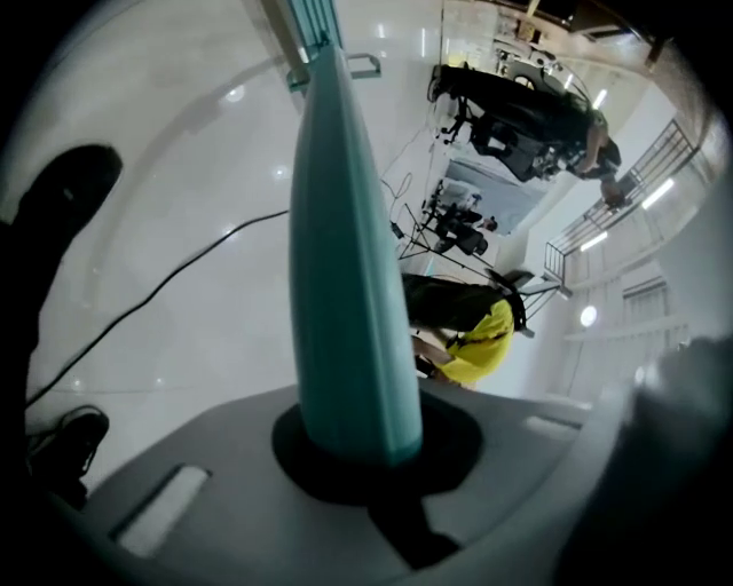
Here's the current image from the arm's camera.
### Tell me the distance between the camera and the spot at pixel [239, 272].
41.2 cm

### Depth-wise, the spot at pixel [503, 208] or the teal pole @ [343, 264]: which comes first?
the teal pole @ [343, 264]

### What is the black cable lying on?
The glossy pale floor

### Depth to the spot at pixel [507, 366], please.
268.6 cm

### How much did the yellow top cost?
The photo can't show what the yellow top cost.

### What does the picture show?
A sideways fisheye view of a bright room with a glossy pale floor, a teal gripper-like part in the foreground, and several people, one wearing a yellow top.

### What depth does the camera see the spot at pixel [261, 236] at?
42.5 cm

